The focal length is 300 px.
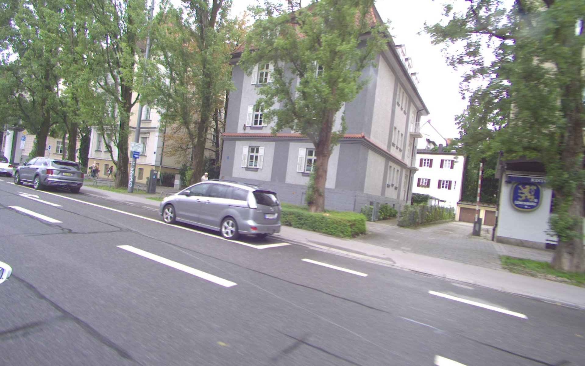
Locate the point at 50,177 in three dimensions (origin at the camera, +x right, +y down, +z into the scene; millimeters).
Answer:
(-12403, -649, 15316)

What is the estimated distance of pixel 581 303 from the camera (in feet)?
20.8

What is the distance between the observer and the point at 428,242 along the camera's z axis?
40.4 feet

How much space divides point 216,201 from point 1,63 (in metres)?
31.5

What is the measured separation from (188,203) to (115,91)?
16.7 meters

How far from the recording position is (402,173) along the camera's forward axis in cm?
2929

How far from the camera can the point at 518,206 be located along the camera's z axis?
15.0 m

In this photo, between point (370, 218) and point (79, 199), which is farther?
point (370, 218)

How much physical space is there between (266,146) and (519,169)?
16370 millimetres

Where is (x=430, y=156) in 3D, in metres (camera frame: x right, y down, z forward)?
(22.50, -5.53, 49.51)

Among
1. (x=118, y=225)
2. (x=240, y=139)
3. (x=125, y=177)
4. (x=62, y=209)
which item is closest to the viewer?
(x=118, y=225)

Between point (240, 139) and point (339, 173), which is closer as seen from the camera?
point (339, 173)

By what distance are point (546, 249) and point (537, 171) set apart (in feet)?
11.9

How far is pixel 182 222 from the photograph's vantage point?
1057 centimetres

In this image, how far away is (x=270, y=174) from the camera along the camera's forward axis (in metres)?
23.7

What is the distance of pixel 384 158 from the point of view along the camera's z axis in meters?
24.3

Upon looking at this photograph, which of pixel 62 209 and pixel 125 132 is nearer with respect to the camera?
pixel 62 209

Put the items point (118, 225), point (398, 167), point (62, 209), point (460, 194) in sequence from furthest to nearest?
point (460, 194) > point (398, 167) > point (62, 209) > point (118, 225)

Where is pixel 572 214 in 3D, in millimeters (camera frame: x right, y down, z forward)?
(8308, 679, 8951)

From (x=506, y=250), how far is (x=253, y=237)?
34.7ft

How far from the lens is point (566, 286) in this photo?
7630 mm

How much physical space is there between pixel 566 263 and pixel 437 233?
7.37 meters

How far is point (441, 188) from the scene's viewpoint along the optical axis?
158 ft
